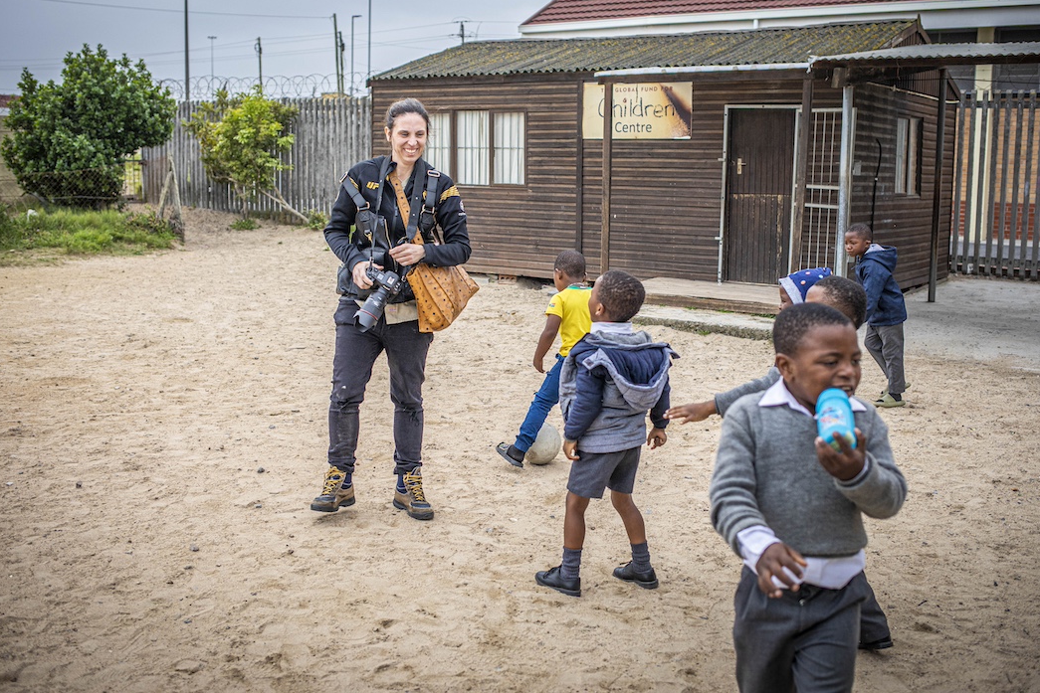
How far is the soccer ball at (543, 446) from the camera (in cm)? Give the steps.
Edge pixels: (556, 428), (534, 464)
True span ≈ 24.8 cm
Apparent span = √((556 - 534)² + (464 - 428)²) = 42 px
Focal length ≈ 970 px
Depth = focal length · true span / apparent span = 970 · 24.8 / 42 = 572.8 cm
